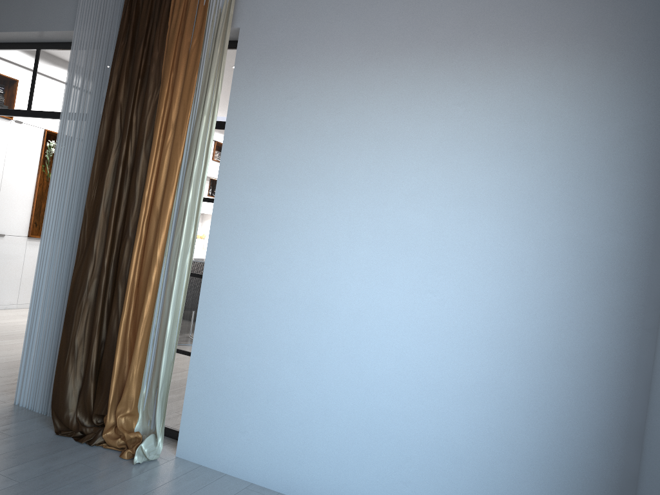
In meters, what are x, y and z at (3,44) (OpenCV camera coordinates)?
(-2.72, -1.57, 4.75)

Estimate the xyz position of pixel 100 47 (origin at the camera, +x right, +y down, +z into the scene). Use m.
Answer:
(-1.60, -1.29, 3.98)

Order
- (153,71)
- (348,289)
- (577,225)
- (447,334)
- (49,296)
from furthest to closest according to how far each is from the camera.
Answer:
(49,296)
(153,71)
(348,289)
(447,334)
(577,225)

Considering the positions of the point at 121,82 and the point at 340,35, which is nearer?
the point at 340,35

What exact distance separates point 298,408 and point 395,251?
1.06m

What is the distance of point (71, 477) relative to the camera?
3.06m

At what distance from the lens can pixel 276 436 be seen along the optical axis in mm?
3278

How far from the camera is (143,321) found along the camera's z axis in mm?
3507

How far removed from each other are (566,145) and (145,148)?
8.25ft

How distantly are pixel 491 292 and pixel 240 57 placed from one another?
6.80 feet

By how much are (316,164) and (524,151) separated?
3.76ft

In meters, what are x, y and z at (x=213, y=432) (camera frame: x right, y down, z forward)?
(-0.70, 1.20, 3.44)

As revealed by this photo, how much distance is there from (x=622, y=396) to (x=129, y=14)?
367 centimetres

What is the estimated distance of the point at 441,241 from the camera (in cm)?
299

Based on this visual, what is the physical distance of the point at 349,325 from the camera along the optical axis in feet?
10.4

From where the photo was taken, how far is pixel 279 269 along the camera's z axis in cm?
335

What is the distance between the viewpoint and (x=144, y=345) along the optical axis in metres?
3.53

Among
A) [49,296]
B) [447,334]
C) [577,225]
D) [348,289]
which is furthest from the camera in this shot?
[49,296]

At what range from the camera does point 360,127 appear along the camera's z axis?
322cm

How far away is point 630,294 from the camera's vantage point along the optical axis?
263 cm

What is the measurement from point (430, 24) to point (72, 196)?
2.65 m

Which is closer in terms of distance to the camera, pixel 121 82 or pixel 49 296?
pixel 121 82
